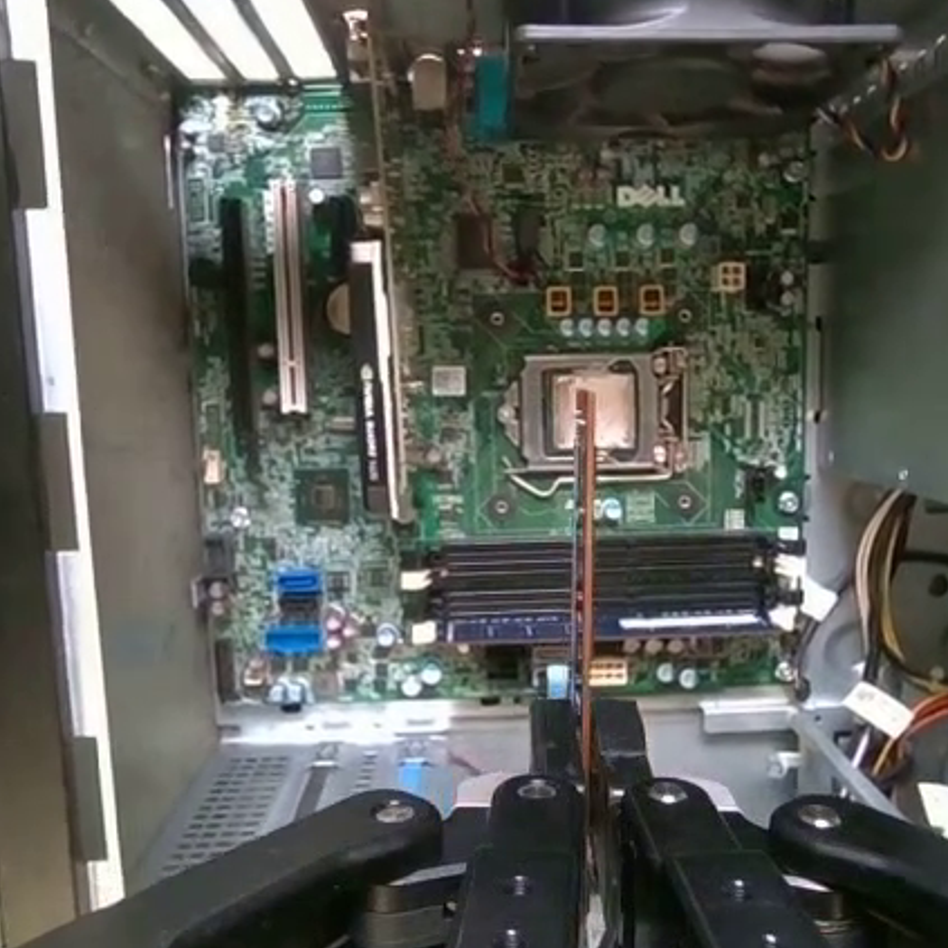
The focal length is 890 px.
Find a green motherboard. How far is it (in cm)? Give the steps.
Position in the image: (624, 270)
Opposite edges: (195, 401), (804, 380)
Span in pixels = √((804 - 195)² + (401 - 380)²) = 609 px
True span ≈ 24.5 cm
Depth = focal length × true span / span in pixels = 890 × 24.5 / 609 = 35.8 cm
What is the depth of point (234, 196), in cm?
34.0
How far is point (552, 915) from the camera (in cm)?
8.6
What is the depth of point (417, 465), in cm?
35.6
